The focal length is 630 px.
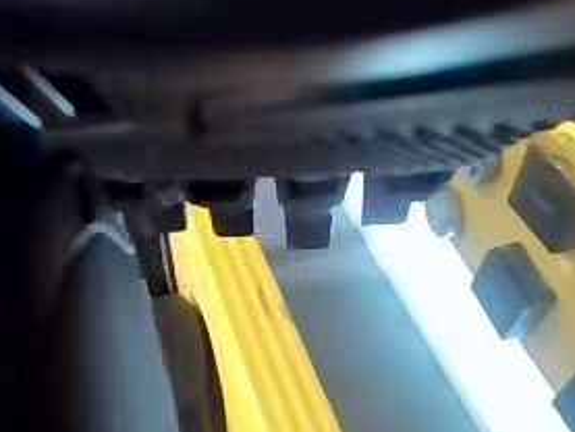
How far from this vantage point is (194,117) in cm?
6.1

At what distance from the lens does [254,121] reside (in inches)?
2.44

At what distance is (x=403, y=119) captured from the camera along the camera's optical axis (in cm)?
6.6

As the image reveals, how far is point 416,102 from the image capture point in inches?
2.44

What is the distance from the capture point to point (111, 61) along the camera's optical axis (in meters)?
0.05

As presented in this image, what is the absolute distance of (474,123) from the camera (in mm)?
67

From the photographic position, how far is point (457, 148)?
7.2 cm

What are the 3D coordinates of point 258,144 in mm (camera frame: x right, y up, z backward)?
(-3, 7, -68)

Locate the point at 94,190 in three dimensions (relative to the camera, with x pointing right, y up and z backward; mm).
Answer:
(-21, 3, -67)

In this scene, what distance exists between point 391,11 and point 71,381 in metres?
0.04

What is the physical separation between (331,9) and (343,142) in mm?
21

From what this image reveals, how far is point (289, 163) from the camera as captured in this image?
7.4cm

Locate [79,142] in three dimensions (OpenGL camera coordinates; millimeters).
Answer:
(-21, 7, -63)

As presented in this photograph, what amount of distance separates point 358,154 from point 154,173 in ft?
0.08

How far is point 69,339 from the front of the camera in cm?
5.2
